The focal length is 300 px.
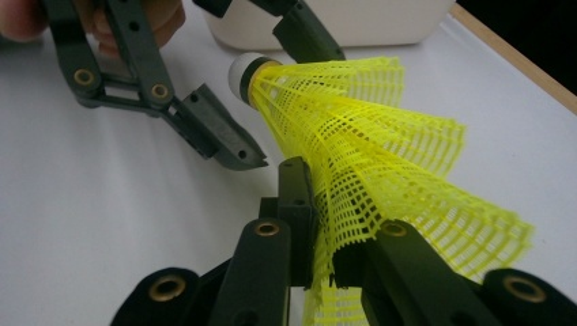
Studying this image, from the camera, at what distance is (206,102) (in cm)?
11.2

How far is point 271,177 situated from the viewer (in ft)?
0.615

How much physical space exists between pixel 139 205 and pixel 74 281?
44 millimetres

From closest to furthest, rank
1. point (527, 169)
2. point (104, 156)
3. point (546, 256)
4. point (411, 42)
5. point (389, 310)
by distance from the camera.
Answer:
point (389, 310), point (104, 156), point (546, 256), point (527, 169), point (411, 42)

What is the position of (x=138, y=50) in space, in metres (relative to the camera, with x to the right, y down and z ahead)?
(-0.052, -0.039, 0.103)

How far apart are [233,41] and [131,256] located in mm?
178

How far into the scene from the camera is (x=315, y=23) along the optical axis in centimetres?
13.6

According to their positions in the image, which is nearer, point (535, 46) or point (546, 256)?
point (546, 256)

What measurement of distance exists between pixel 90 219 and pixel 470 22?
53.0 cm

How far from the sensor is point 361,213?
0.072 metres

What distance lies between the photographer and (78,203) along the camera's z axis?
15.2 cm

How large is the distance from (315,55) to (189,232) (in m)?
0.111

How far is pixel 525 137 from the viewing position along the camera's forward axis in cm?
26.9

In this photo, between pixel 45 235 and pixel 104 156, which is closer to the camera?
pixel 45 235

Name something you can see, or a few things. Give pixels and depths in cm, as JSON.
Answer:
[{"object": "shuttlecock", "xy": [366, 156], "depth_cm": 8.8}, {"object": "cork", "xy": [241, 72], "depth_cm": 13.5}, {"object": "bin", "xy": [340, 21], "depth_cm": 25.4}]

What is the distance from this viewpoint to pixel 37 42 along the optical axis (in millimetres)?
208

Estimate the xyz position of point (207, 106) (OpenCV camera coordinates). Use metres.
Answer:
(-0.031, -0.021, 0.113)

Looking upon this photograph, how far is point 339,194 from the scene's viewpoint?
7.8 cm
